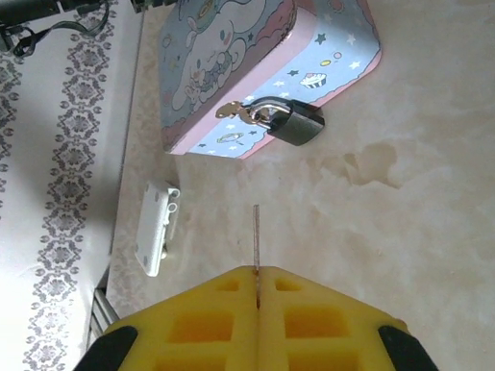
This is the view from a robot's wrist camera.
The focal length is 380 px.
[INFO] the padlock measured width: 2.9 centimeters
